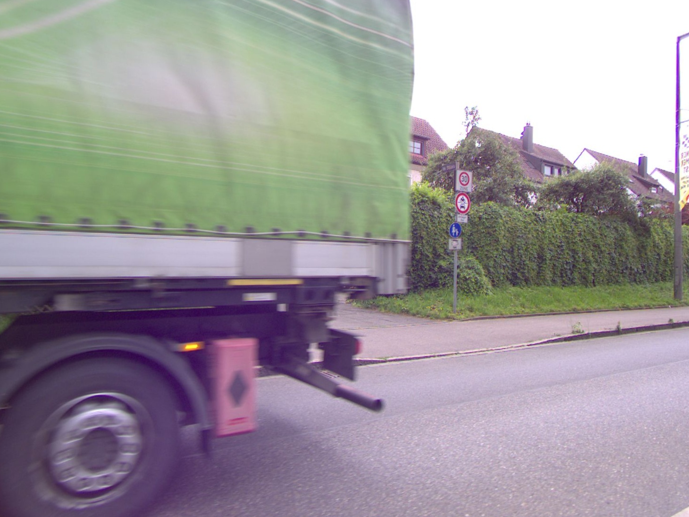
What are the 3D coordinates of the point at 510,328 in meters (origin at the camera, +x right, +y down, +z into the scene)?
(3.98, 1.61, 11.53)

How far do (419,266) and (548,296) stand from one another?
45.1 feet

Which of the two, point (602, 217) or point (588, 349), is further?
point (602, 217)

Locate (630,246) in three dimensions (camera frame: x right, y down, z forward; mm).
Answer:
(13023, -516, 22252)

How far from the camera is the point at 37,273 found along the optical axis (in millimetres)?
2213

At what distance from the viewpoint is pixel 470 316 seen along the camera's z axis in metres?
13.0

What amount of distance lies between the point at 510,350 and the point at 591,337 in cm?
299

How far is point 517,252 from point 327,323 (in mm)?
15123

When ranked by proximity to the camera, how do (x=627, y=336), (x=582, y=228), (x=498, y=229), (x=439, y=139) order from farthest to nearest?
(x=582, y=228) > (x=498, y=229) > (x=627, y=336) > (x=439, y=139)

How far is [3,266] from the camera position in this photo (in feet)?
6.99

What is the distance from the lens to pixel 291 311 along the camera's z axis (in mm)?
3684

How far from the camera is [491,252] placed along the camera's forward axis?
16.7 metres

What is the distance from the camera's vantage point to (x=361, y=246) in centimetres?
351

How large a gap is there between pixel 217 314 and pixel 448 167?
2220 millimetres

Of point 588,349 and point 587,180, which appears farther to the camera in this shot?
point 587,180

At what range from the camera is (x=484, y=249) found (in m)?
16.7

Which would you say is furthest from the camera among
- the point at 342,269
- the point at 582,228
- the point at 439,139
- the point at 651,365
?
the point at 582,228

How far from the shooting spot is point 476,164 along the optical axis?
19.7 metres

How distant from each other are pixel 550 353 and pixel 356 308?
6.18 m

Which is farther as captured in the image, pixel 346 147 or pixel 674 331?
pixel 674 331

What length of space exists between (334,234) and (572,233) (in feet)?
61.6

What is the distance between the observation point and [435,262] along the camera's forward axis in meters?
3.93

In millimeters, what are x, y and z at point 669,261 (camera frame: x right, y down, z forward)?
(13681, 136, 20679)
